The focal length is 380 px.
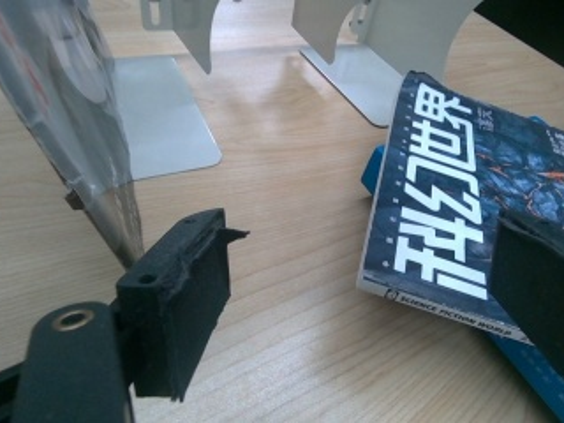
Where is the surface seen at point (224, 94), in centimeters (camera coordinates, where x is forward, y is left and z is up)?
(31.0, 4.5, 9.3)

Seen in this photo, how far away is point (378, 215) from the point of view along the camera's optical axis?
17.3 centimetres

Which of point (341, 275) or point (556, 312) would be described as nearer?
point (556, 312)

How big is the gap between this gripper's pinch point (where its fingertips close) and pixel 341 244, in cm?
11.7

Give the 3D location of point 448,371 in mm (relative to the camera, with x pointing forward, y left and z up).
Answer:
(183, -83, -80)

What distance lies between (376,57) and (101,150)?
0.32 m

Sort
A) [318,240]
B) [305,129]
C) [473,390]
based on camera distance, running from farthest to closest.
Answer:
[305,129] > [318,240] > [473,390]

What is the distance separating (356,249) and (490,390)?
3.93 inches

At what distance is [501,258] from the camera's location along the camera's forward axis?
8.9 cm

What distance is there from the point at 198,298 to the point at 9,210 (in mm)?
180

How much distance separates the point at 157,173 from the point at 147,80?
0.10 m

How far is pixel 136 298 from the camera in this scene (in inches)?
2.66

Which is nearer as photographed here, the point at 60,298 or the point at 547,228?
the point at 547,228

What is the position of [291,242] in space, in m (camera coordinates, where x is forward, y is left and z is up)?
(0.223, -0.006, -0.018)

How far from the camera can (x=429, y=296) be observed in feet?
0.48

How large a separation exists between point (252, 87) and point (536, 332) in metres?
0.29

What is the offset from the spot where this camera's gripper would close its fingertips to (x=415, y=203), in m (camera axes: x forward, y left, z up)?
(0.071, -0.045, 0.011)

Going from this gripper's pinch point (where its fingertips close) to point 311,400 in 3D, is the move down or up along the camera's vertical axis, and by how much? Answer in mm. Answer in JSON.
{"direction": "down", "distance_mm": 76}

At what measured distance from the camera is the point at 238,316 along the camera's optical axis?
0.621 ft

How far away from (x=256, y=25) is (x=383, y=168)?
27.8 cm

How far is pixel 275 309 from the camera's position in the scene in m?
0.19

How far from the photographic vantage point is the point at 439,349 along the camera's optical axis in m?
0.19

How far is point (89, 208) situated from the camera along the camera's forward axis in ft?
0.45

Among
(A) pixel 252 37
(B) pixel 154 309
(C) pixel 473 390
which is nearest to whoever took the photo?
(B) pixel 154 309

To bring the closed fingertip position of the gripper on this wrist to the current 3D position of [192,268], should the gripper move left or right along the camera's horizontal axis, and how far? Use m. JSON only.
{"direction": "left", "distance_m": 0.039}

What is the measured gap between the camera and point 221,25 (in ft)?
1.27
